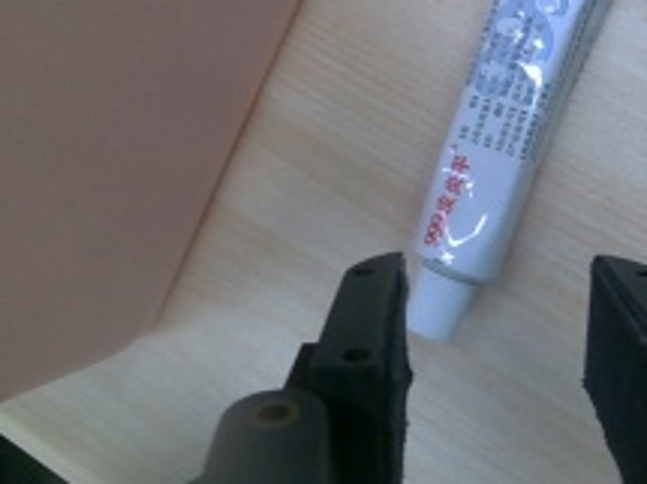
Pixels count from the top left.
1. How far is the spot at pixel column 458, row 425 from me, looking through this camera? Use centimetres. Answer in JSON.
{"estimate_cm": 16.8}
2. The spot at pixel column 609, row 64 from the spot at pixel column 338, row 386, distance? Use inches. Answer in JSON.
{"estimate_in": 4.4}
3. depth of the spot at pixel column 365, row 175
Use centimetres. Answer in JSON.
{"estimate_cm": 17.1}
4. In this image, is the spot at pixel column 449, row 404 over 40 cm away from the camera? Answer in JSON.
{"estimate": false}
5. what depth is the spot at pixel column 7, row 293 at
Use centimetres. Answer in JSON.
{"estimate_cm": 13.4}
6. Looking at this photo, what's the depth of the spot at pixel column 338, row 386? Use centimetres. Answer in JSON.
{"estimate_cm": 7.5}
